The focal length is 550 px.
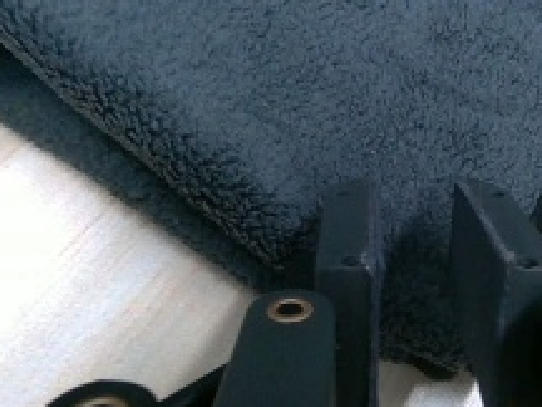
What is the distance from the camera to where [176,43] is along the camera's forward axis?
0.123 metres

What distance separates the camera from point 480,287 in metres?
0.079

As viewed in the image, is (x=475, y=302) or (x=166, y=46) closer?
(x=475, y=302)

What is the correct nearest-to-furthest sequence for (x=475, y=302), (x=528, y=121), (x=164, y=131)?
(x=475, y=302) → (x=164, y=131) → (x=528, y=121)

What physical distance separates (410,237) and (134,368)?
2.37 inches

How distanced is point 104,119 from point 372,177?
5.3 centimetres

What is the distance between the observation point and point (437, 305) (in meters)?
0.096

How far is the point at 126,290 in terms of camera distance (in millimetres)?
120

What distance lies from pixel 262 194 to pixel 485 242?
0.042 metres

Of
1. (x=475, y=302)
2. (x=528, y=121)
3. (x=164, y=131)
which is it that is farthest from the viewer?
(x=528, y=121)

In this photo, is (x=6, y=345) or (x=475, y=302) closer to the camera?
(x=475, y=302)

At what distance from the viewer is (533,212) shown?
0.111 m

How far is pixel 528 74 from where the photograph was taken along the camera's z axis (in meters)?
0.134

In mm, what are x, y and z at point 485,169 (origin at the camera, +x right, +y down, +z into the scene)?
(48, -8, 117)

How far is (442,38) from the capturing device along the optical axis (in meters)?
0.139

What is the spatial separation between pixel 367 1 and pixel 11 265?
0.106 meters

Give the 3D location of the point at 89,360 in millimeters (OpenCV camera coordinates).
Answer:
(-35, 31, 115)

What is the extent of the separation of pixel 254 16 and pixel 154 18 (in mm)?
24

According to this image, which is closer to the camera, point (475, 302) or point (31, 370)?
point (475, 302)

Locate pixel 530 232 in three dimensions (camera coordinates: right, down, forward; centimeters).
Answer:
(3.9, 0.4, 7.7)

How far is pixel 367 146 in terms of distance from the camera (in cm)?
11.8

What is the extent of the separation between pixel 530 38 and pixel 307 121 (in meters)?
0.074

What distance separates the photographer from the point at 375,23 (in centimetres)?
14.0
